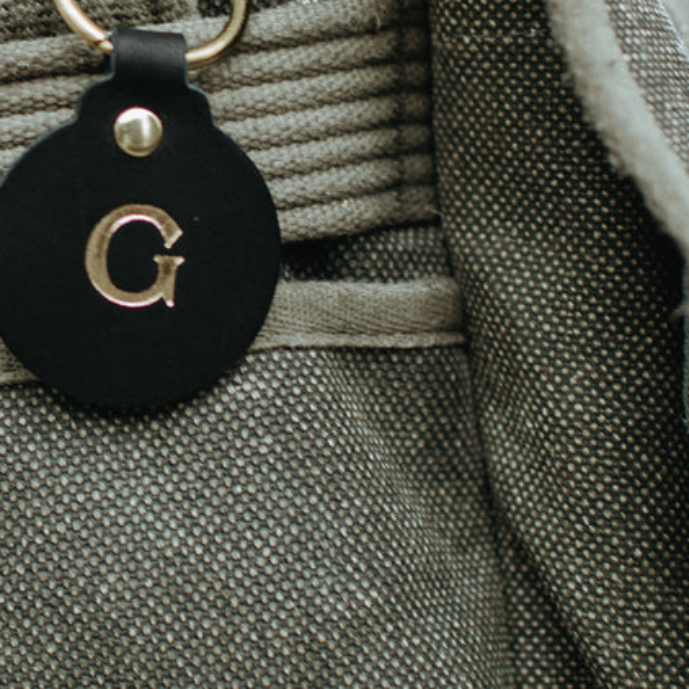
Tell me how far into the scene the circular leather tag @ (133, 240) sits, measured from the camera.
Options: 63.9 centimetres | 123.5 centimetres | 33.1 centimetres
33.1 centimetres
